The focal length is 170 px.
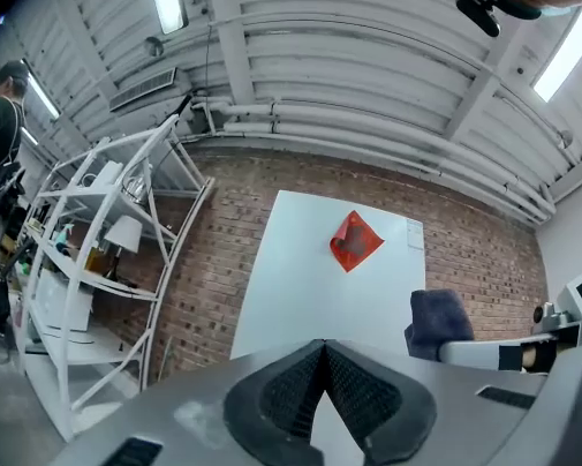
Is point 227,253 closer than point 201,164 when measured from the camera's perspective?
Yes

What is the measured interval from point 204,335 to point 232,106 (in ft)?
5.63

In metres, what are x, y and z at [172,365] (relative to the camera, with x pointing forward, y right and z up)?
(0.873, -0.819, -0.820)

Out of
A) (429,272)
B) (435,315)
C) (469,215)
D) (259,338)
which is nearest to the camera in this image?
(435,315)

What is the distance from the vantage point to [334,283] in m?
0.44

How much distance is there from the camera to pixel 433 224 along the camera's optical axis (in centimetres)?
116.2

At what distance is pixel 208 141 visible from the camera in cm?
184.9

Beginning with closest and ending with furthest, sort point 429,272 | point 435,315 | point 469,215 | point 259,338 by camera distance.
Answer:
point 435,315 < point 259,338 < point 429,272 < point 469,215

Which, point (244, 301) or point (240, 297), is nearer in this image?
point (244, 301)

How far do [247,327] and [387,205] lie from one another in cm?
131.8

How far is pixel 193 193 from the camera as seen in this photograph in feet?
4.52

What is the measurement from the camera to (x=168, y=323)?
100.3 centimetres

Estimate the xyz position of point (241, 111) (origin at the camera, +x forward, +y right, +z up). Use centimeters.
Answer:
(132.0, -42.9, 99.8)

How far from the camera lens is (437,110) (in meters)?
1.08

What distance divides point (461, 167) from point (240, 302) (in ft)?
6.82

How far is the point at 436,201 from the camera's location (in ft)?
4.16

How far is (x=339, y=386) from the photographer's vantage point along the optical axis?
0.07 m

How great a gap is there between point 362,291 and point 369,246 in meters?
0.13

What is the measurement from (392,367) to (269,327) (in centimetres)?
40.7

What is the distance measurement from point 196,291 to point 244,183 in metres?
0.91

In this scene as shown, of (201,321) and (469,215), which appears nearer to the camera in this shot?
(201,321)

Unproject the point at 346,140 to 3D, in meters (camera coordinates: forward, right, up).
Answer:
(1.320, 0.426, 0.772)

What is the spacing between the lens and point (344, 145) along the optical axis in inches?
53.57
